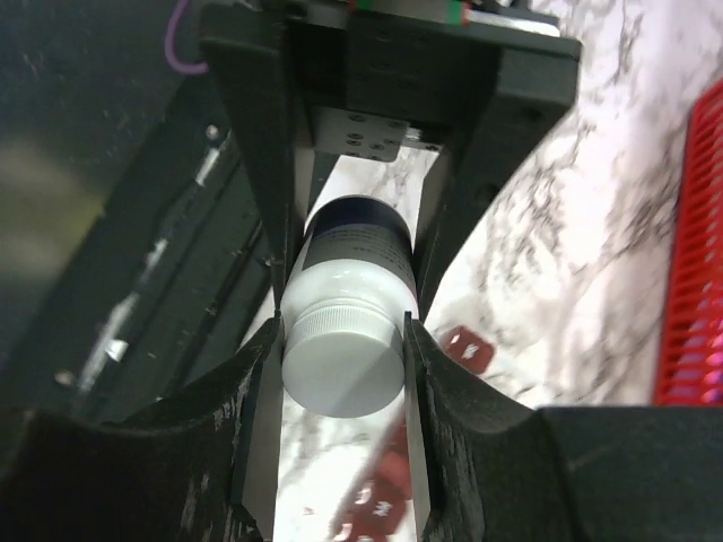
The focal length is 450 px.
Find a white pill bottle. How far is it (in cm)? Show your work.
Location: (350, 293)
Opposite edges: (280, 306), (417, 306)
Apparent size = 417 − 280 = 137 px
Actual size ≈ 4.7 cm
Depth = focal length × actual size / apparent size = 450 × 4.7 / 137 = 15.4 cm
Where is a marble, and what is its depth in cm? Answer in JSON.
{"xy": [558, 277], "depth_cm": 41.8}
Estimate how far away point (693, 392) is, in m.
0.353
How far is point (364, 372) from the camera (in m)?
0.137
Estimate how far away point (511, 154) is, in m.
0.130
